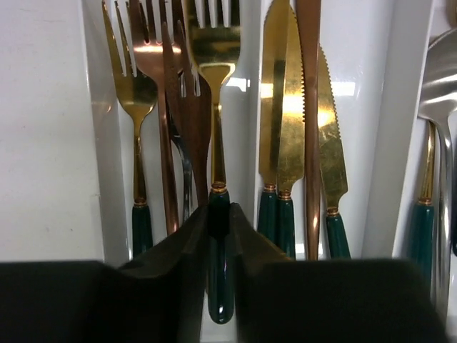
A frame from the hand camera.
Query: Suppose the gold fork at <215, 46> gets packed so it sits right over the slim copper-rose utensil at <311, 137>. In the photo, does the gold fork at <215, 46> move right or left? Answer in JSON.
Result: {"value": "right"}
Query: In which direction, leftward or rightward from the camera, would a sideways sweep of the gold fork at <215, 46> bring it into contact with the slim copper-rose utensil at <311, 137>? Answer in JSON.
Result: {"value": "rightward"}
